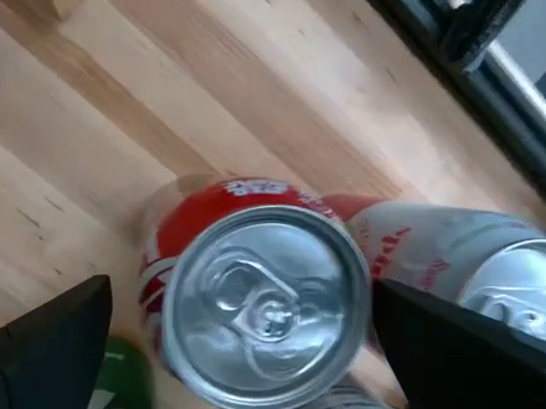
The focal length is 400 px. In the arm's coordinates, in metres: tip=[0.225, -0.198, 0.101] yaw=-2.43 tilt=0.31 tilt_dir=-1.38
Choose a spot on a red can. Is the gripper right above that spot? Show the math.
Red can: at (262, 304)
Going straight down, the gripper lands at: (252, 290)
Gap right in the image ~ 0.002 m
Gap up in the image ~ -0.003 m
Image right, in the arm's axes = (cos(yaw), sin(yaw)) = (cos(-2.43), sin(-2.43)) = (-0.757, -0.653)
Image up, in the arm's axes = (-sin(yaw), cos(yaw)) = (0.653, -0.757)
Move = gap right * image right + gap up * image up = 0.002 * (-0.757, -0.653) + (-0.003) * (0.653, -0.757) = (-0.003, 0.001) m
Target = tip + move = (0.225, -0.198) + (-0.003, 0.001) = (0.222, -0.197) m
Length of the move = sqrt((-0.003)**2 + 0.001**2) = 0.003 m
Lined up (within 0.02 m)? 0.003 < 0.02, so yes
